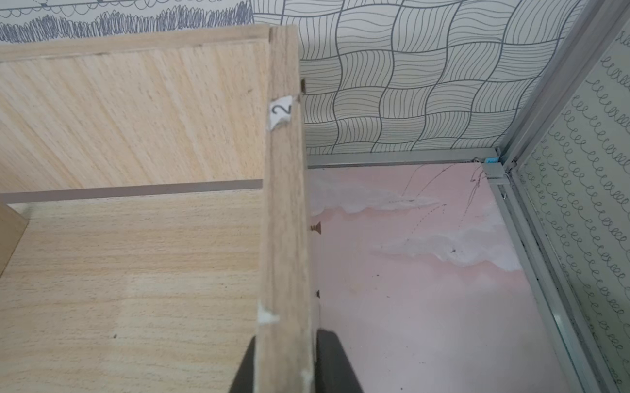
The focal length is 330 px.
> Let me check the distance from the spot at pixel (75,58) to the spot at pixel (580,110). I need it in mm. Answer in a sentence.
I'd say 556 mm.
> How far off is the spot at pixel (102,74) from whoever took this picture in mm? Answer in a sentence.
It's about 141 mm away.
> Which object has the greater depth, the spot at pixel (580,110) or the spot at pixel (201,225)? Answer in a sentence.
I'd go with the spot at pixel (580,110).
